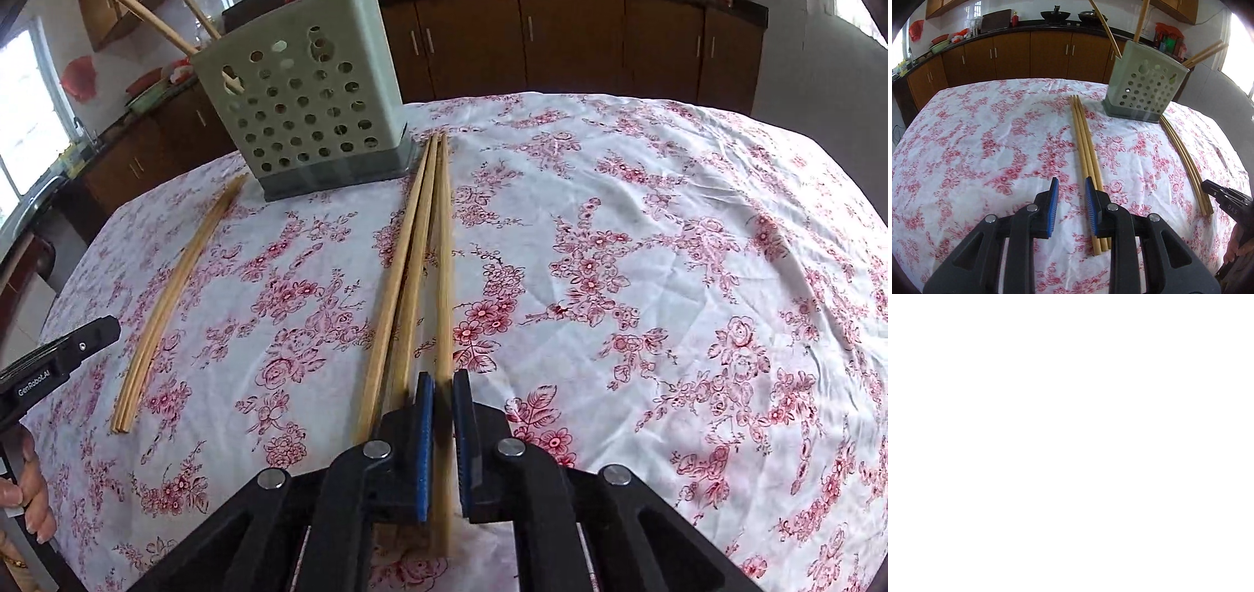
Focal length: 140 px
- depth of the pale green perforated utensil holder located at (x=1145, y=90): 196 millimeters.
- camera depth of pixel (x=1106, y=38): 942 millimeters.
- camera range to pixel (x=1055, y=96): 260 millimeters.
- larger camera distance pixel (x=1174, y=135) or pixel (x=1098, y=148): Pixel (x=1174, y=135).
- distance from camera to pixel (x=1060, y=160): 167 millimeters.
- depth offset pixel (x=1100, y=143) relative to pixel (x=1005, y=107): -31 millimeters.
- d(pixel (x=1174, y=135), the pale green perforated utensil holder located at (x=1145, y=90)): 117 millimeters.
